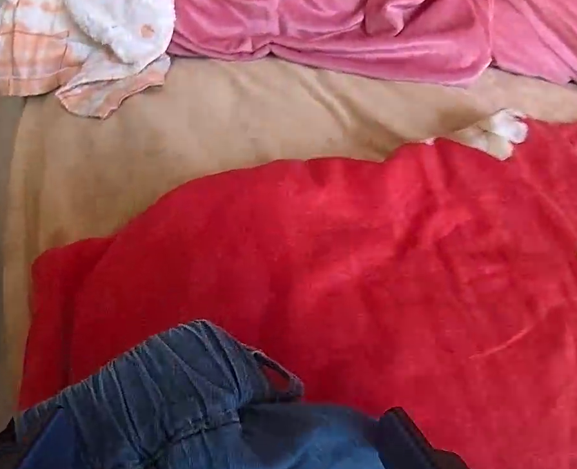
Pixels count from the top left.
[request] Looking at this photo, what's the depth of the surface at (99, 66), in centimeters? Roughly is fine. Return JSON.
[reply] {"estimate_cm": 36}
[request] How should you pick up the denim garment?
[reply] Pinch a fold firmly and lift slowly.
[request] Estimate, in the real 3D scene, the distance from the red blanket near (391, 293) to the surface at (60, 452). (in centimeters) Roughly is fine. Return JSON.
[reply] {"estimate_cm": 15}
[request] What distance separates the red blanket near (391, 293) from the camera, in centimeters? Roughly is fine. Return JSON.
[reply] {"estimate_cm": 18}
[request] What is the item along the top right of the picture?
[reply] A pink blanket.
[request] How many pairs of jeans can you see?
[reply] I can see one pair of jeans.
